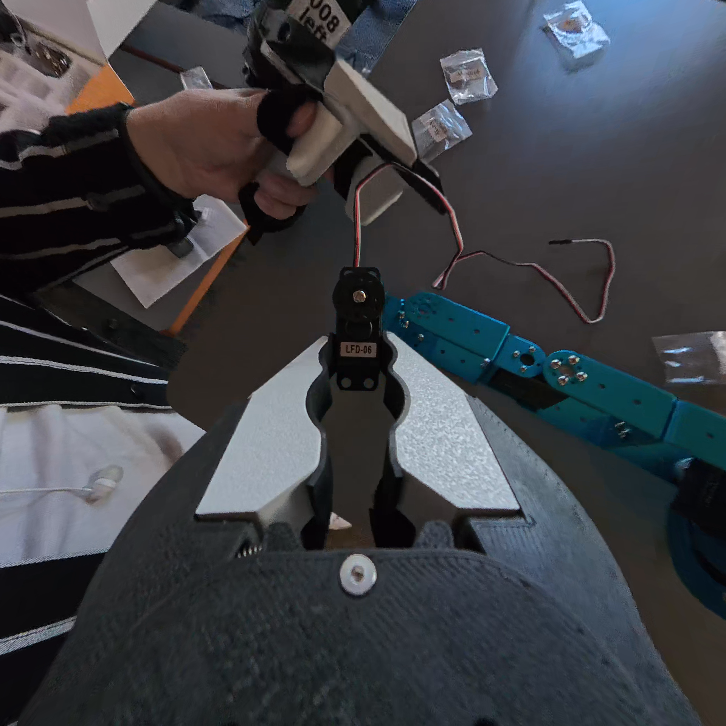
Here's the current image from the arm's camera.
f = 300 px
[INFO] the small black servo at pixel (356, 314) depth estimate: 12.2 cm.
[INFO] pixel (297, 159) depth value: 17.6 cm.
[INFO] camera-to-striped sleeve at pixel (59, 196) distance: 23.6 cm.
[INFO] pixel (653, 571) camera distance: 21.1 cm.
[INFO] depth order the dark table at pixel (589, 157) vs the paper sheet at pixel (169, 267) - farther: The paper sheet.
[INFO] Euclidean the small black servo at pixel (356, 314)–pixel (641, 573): 27.1 cm.
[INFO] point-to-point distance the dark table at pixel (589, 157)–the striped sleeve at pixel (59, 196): 44.0 cm.
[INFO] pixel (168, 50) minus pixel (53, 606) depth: 64.2 cm.
